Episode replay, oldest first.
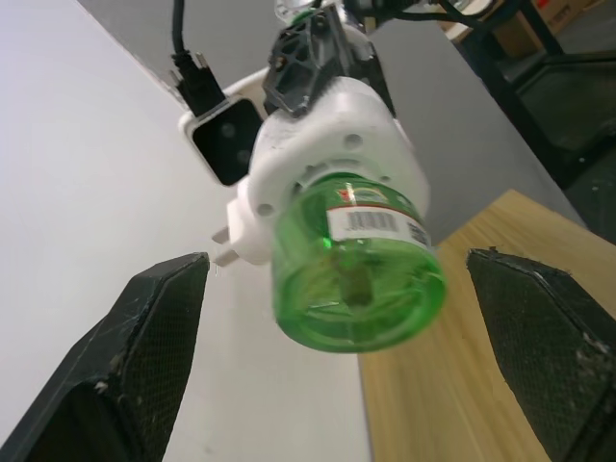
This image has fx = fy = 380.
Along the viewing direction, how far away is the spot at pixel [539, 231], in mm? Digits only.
432
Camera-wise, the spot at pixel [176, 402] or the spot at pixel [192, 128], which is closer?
spot at pixel [176, 402]
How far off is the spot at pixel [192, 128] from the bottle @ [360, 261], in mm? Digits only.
152
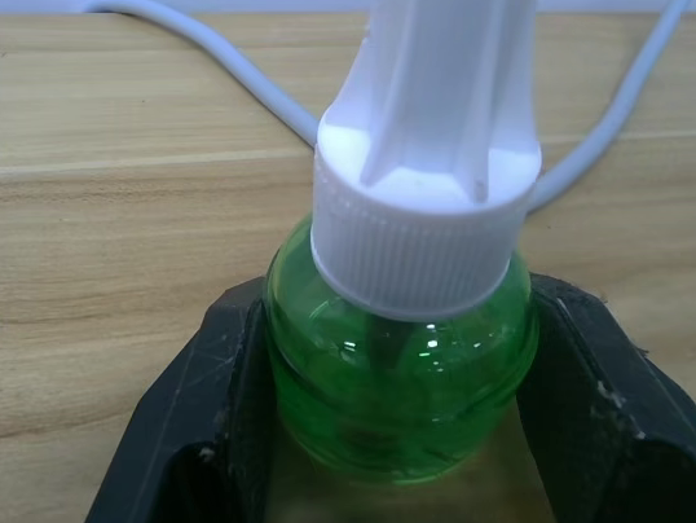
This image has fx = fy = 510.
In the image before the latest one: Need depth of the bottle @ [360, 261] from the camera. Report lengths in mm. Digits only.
91
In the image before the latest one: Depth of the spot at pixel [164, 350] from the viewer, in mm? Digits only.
72
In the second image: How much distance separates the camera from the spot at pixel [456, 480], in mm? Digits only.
89
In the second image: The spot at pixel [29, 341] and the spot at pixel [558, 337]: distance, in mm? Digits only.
99
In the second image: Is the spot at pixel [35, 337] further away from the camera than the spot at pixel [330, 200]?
Yes
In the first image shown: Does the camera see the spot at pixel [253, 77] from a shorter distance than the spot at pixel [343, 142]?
No
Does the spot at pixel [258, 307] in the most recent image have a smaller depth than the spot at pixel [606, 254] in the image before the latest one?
Yes
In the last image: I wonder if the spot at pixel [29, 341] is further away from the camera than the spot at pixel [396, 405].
Yes
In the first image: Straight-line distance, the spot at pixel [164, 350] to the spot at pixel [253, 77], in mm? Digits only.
180
